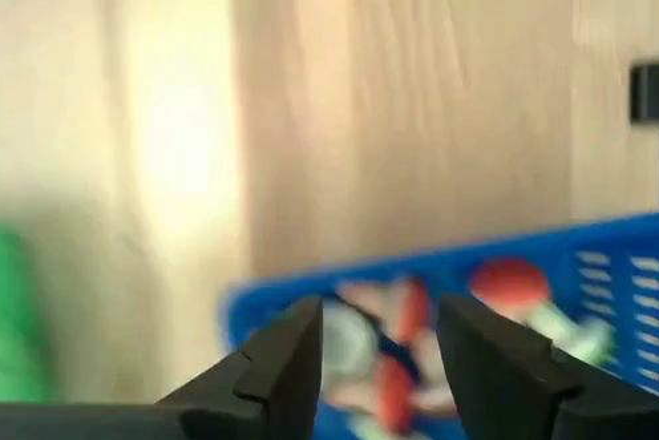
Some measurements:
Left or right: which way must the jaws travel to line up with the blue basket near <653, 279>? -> From what I can see, right.
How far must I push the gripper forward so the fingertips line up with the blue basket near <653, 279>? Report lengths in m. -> It's 0.039 metres.
